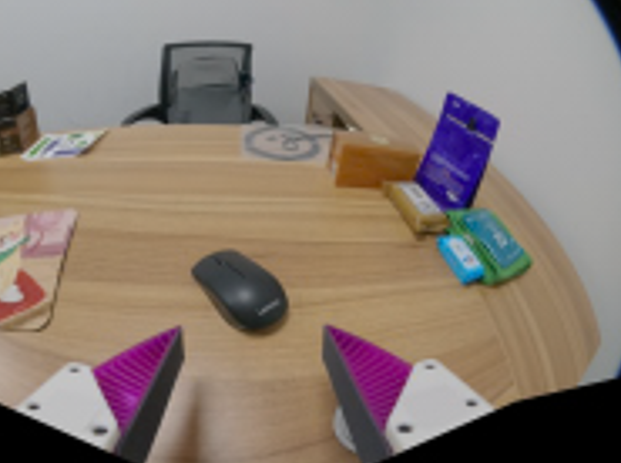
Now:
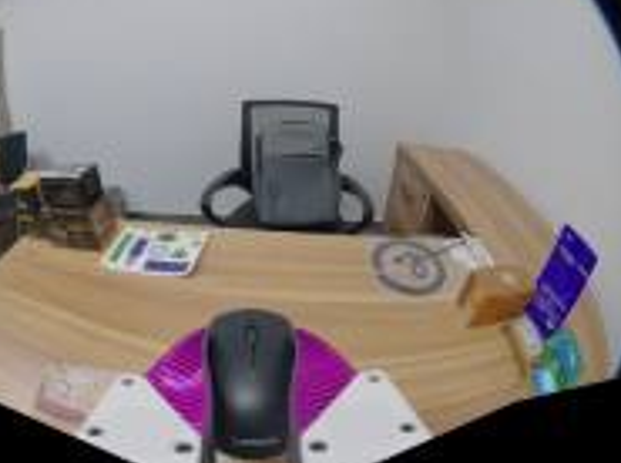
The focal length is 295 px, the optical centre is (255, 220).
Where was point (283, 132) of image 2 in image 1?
[197, 66]
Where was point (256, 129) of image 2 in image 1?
[174, 66]
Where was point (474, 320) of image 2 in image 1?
[343, 177]
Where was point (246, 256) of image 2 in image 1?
[134, 139]
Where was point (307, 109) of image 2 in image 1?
[222, 48]
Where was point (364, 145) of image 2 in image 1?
[284, 86]
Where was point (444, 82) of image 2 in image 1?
[368, 29]
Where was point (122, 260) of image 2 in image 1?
[38, 153]
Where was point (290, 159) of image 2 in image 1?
[202, 89]
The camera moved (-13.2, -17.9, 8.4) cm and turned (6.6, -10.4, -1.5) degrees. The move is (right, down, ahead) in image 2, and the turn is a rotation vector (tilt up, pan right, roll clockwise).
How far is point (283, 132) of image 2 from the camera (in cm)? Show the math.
Match in image 1: (197, 66)
Lens distortion: too large to triangulate
Depth by eye ≈ 113.6 cm
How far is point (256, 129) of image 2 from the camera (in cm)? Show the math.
Match in image 1: (174, 66)
Lens distortion: too large to triangulate
Depth by eye ≈ 122.1 cm
